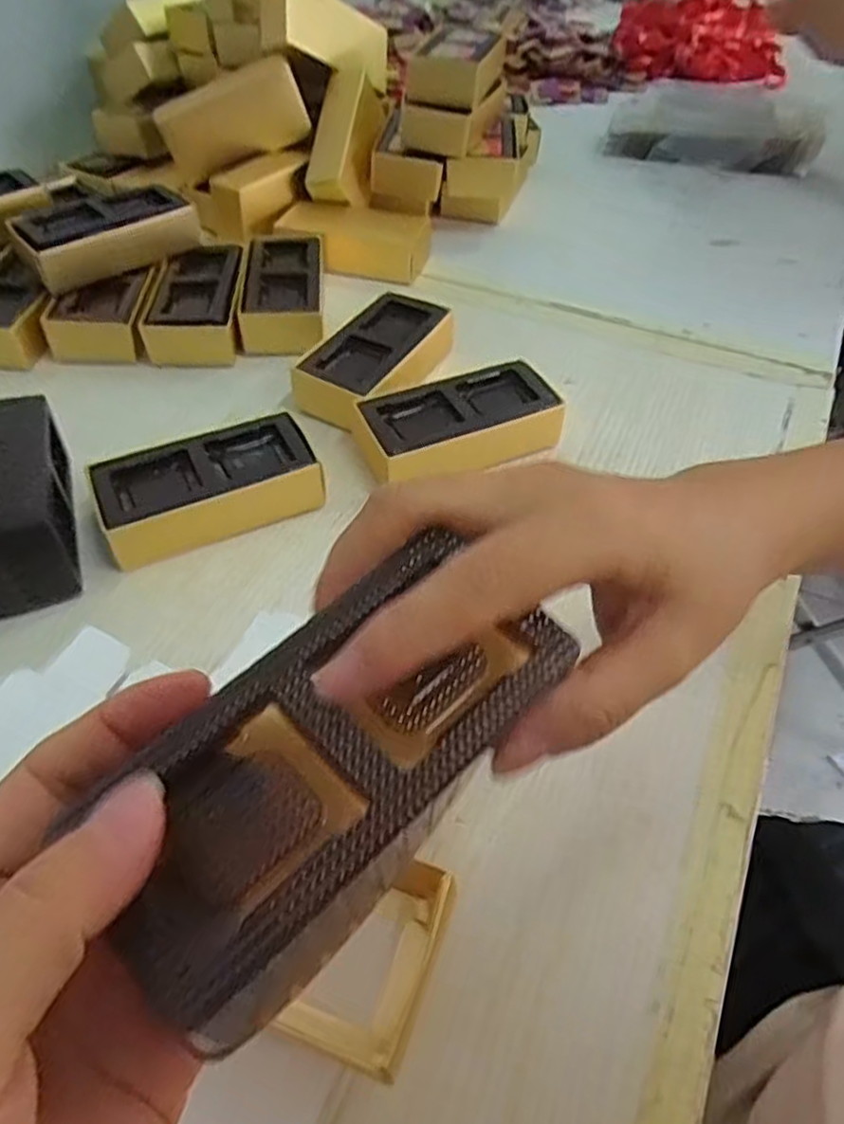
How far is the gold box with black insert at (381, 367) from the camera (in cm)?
49.4
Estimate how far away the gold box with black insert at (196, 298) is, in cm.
53.7
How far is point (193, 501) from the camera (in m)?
0.389
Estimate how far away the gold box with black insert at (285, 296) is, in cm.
54.9
